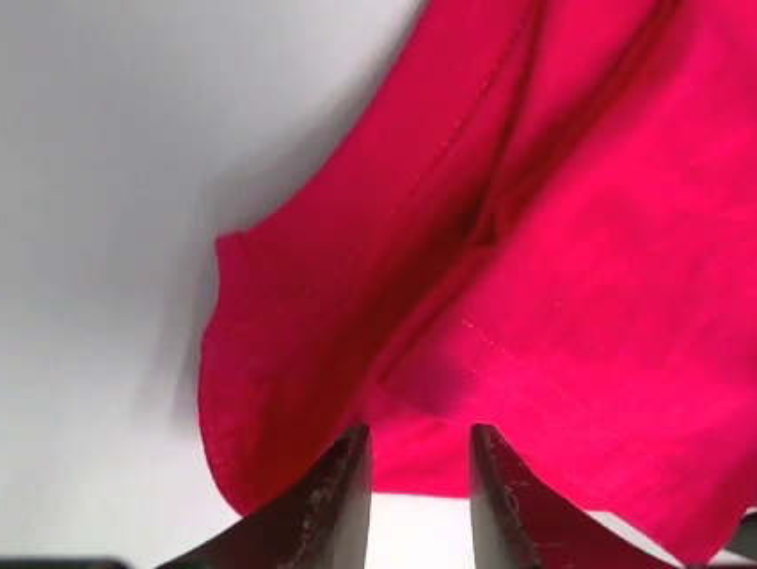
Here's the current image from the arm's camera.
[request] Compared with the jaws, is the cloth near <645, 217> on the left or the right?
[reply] Hmm, right.
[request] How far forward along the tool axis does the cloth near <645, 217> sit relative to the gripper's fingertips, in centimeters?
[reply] Looks like 4.7 centimetres.
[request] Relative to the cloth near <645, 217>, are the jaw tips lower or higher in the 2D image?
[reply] In the 2D image, the jaw tips appear lower than the cloth near <645, 217>.
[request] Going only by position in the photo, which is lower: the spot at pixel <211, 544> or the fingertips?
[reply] In the photo, the spot at pixel <211, 544> appears lower than the fingertips.
